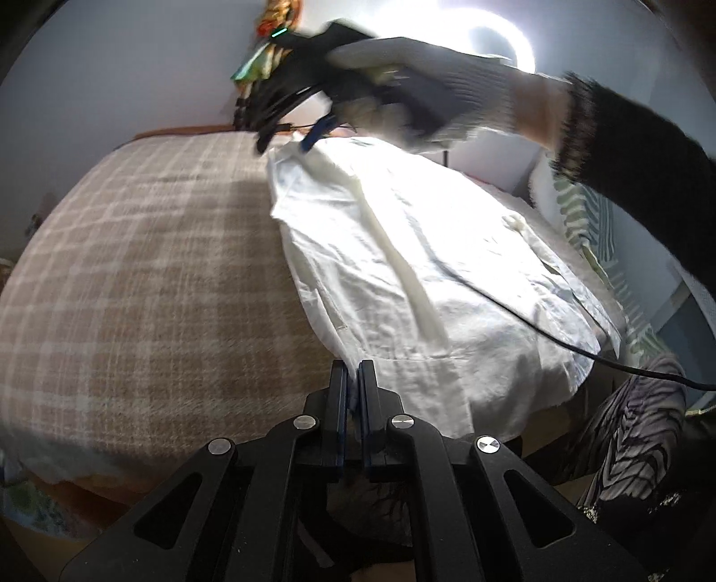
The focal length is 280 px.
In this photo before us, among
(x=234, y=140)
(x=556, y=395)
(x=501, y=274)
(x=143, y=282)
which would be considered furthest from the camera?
(x=234, y=140)

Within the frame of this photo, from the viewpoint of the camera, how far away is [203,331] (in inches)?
6.20

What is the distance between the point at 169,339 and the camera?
14.4 centimetres

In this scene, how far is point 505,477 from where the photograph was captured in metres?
0.051

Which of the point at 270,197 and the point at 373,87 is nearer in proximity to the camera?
the point at 373,87

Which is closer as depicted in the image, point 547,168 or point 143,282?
point 143,282

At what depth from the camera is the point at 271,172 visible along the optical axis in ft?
1.001

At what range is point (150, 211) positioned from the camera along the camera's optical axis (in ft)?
0.726

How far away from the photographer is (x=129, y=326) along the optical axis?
137mm

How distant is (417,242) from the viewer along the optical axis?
0.306 metres

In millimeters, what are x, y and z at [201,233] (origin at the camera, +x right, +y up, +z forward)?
(-144, 58, 220)

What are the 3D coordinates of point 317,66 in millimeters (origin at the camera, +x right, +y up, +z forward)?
(-33, 199, 173)

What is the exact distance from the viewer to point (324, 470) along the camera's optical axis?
0.061 metres

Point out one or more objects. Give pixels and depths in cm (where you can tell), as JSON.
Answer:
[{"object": "black cable", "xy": [570, 347]}, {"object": "white garment", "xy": [429, 268], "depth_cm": 27.7}, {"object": "beige plaid cloth", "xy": [148, 268], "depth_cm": 17.4}, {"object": "ring light", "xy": [497, 40]}]

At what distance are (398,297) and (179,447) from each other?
0.625 feet

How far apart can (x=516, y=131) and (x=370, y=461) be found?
0.790ft

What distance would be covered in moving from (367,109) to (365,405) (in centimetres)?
22.3

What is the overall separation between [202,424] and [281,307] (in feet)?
0.328
